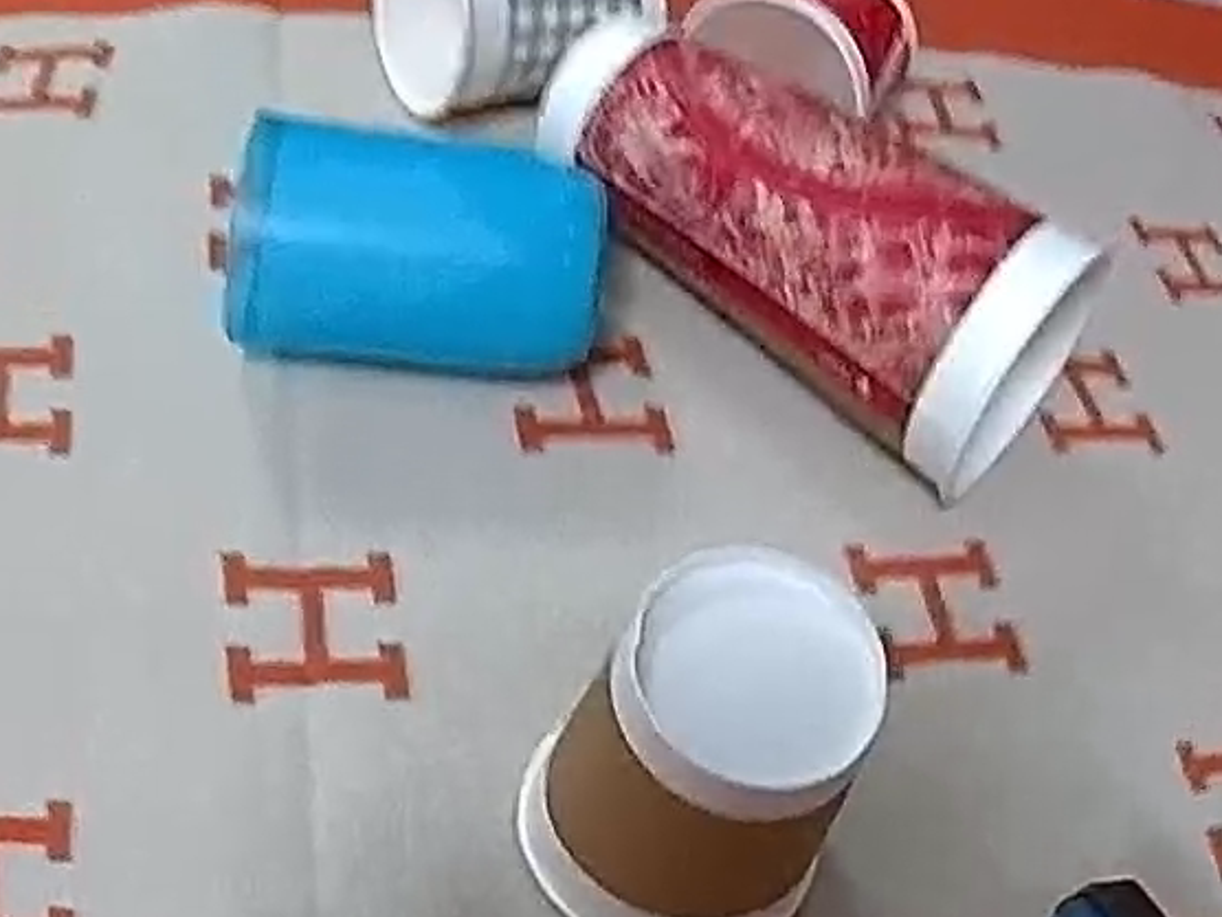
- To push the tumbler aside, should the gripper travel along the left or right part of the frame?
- Left.
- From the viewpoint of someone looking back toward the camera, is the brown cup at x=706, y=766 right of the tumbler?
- No.
